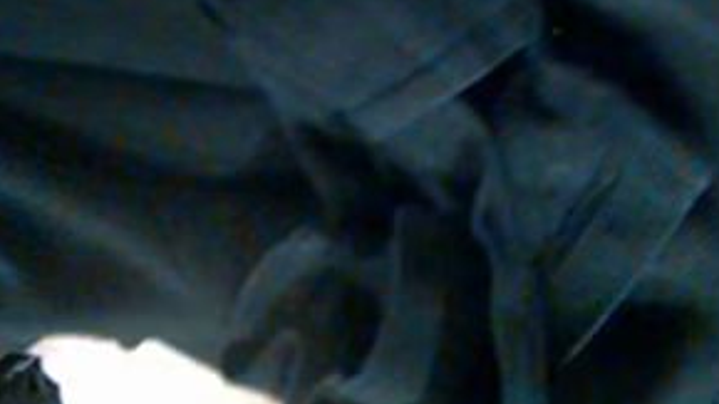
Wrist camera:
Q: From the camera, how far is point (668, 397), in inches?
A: The camera is 7.3 in from point (668, 397).
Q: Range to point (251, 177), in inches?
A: Its depth is about 8.3 in.
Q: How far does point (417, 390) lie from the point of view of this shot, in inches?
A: Its depth is about 6.7 in.
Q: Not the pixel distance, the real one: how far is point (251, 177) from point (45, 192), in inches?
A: 2.1 in
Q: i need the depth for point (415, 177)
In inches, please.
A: I'd say 7.1 in.
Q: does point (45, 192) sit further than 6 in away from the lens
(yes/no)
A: Yes
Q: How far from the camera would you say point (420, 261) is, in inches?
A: It's 6.8 in away.
